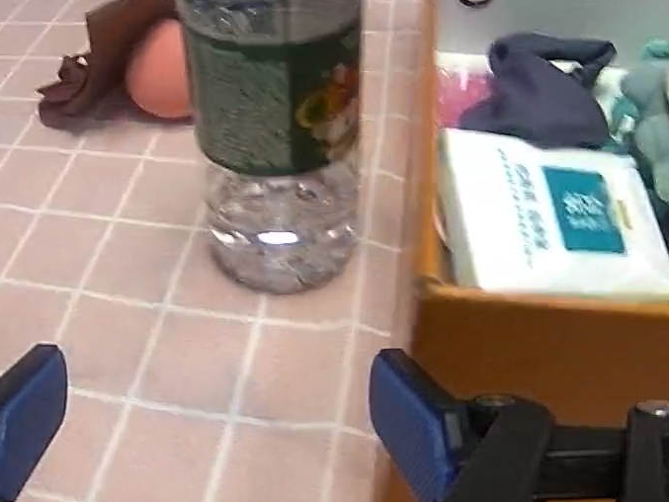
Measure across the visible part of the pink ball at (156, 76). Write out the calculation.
Real span ≈ 4.8 cm
Edge pixels: (150, 29), (162, 120)
Span in pixels = sqrt((162 - 150)^2 + (120 - 29)^2) = 92 px
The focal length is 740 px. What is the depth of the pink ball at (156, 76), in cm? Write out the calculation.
Distance from the camera = focal length * real span / span in pixels = 740 * 4.8 / 92 = 38.6 cm
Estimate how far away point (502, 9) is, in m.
0.402
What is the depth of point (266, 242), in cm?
28.4
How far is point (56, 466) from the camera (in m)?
0.248
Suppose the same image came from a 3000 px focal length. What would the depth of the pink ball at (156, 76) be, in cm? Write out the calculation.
Distance from the camera = focal length * real span / span in pixels = 3000 * 4.8 / 92 = 156.5 cm
